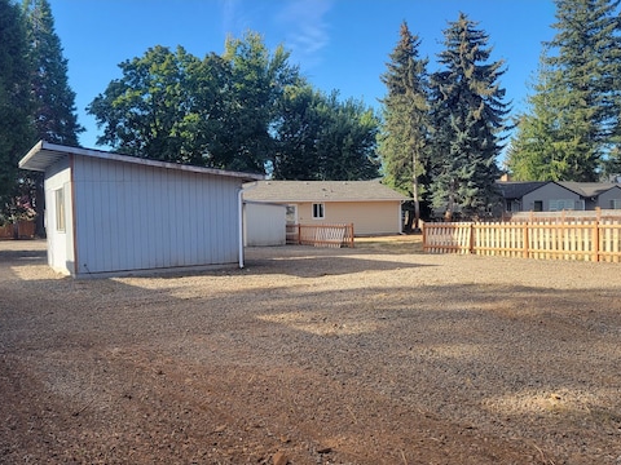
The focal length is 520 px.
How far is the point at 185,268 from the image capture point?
1219 centimetres

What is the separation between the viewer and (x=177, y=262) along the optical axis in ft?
39.6

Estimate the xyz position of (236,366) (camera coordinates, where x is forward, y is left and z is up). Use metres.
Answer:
(4.63, 0.67, -1.20)

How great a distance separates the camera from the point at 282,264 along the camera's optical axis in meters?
14.2

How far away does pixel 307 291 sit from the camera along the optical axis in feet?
29.3

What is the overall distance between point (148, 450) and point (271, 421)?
81 cm

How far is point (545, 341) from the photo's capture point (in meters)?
5.44

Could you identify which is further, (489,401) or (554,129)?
(554,129)

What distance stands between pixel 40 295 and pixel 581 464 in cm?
865

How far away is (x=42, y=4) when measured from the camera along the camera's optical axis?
126 feet

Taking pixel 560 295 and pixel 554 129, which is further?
pixel 554 129

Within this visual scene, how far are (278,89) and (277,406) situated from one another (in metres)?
44.6

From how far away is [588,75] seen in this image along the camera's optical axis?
141ft

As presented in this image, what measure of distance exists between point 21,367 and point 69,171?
7.18 metres

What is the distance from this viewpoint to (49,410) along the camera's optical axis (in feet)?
11.7

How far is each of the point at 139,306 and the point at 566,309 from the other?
5.95m

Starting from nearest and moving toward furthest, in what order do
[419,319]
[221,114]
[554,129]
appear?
[419,319] < [221,114] < [554,129]

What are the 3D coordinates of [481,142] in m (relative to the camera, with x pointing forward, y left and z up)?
(31.57, -10.06, 5.30)

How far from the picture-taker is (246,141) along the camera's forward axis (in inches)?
1531

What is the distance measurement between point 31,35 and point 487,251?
3627 cm

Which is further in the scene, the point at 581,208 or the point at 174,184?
the point at 581,208

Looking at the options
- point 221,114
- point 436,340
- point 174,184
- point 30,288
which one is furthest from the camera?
point 221,114

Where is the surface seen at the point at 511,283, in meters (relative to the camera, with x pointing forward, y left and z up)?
(9.30, -3.47, -0.89)
